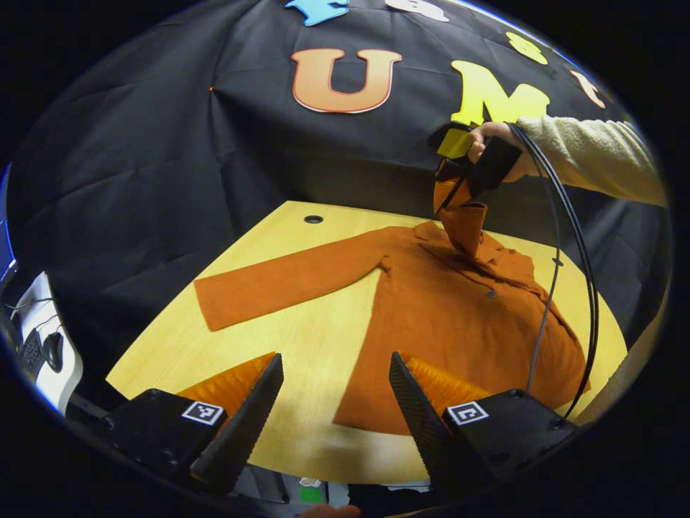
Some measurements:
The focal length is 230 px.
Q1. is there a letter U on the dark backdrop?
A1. Yes, there's a big orange U on it.

Q2. Estimate the true distance between point [372, 357] and point [484, 301]. Report lengths in millimeters. No need to be exact.
A2. 246 millimeters

Q3. Tell me how far into the scene the wooden table at [307, 338] sits, measured from the camera. Report lengths in millimeters. No need to be exact.
A3. 279 millimeters

Q4. From the wooden table at [307, 338], how far is the orange jacket at [458, 324]? Report lengths in millimeters. No need to be exact.
A4. 227 millimeters

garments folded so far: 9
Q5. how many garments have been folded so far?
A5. 9 garments have been folded so far.

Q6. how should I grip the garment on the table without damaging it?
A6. Pinch a fold of the fabric gently and lift slowly so it doesn't snag or stretch.

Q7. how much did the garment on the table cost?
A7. Can't tell, nothing in the photo shows its price.

